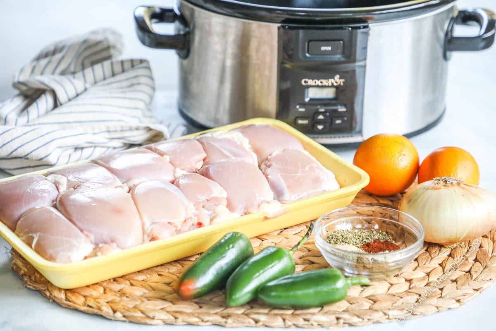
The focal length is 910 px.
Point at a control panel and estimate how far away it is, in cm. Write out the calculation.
Position in the image: (322, 80)
Endpoints: (322, 27), (323, 136)
Size in the image = sqrt((323 - 322)**2 + (136 - 27)**2) = 109 px
Actual size ~ 11.8 cm
Depth = focal length * actual size / size in the image = 910 * 11.8 / 109 = 98.5 cm
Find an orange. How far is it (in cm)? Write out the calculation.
Position in the image: (387, 163)
Endpoints: (369, 138), (406, 188)
Size in the image = sqrt((406 - 369)**2 + (188 - 138)**2) = 62 px
Actual size ~ 6.5 cm
Depth = focal length * actual size / size in the image = 910 * 6.5 / 62 = 95.4 cm
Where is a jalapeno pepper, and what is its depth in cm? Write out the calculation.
Position in the image: (308, 289)
Endpoints: (258, 296), (369, 281)
Size in the image = sqrt((369 - 258)**2 + (296 - 281)**2) = 112 px
Actual size ~ 9.4 cm
Depth = focal length * actual size / size in the image = 910 * 9.4 / 112 = 76.4 cm
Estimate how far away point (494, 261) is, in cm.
84.1
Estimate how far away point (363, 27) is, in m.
0.955
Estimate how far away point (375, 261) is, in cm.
79.3
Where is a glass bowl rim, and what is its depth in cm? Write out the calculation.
Position in the image: (365, 253)
Endpoints: (315, 231), (424, 236)
Size in the image = sqrt((424 - 315)**2 + (236 - 231)**2) = 109 px
Actual size ~ 9.7 cm
Depth = focal length * actual size / size in the image = 910 * 9.7 / 109 = 81.0 cm
